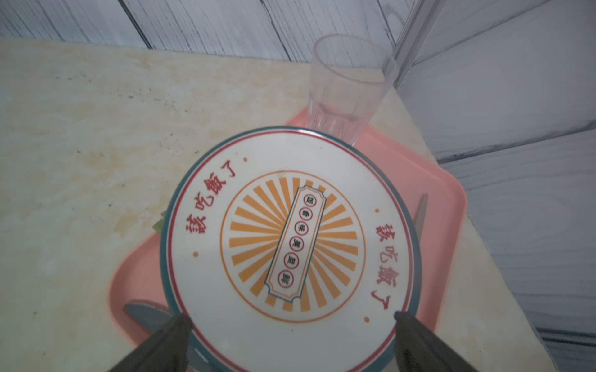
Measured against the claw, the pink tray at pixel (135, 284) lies left.
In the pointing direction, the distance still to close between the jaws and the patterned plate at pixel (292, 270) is 2.4 inches.
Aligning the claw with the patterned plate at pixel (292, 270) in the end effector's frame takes 0.1 inches left and 1.4 inches down.
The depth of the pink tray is 6.1 inches.
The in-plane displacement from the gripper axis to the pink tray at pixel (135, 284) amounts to 4.7 inches left and 1.4 inches down.
